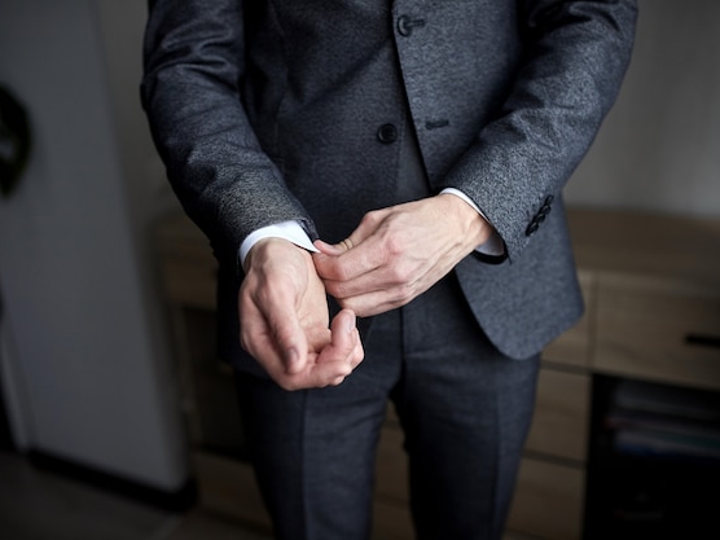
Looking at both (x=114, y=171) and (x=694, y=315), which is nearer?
(x=694, y=315)

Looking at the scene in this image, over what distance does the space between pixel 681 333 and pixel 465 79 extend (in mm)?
730

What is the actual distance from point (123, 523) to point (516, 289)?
1.48 meters

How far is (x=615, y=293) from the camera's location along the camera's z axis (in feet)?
4.50

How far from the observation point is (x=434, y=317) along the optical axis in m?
0.90

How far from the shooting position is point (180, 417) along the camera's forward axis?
6.50 feet

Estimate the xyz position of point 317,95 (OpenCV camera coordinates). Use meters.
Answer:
(-0.05, -0.20, 0.87)

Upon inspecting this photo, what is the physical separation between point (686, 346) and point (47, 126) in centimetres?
146

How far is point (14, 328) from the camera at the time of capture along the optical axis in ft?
6.92

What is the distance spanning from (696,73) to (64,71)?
136cm

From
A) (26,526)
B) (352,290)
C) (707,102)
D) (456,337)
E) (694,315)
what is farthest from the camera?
(26,526)

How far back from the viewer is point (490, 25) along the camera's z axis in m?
0.86

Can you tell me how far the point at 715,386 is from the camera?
4.42 feet

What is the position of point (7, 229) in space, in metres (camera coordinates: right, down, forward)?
(-0.92, -0.10, 1.99)

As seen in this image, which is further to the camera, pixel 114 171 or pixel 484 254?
pixel 114 171

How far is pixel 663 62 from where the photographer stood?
5.22 ft

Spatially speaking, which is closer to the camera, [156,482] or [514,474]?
[514,474]

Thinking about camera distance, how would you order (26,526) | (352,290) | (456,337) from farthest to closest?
(26,526) > (456,337) > (352,290)

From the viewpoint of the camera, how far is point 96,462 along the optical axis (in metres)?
2.12

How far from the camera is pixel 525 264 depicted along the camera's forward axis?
915mm

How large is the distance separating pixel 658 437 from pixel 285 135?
101 centimetres

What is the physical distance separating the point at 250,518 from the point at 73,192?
912 millimetres

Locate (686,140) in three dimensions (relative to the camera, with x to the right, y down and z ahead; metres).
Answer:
(0.69, -0.27, 1.62)
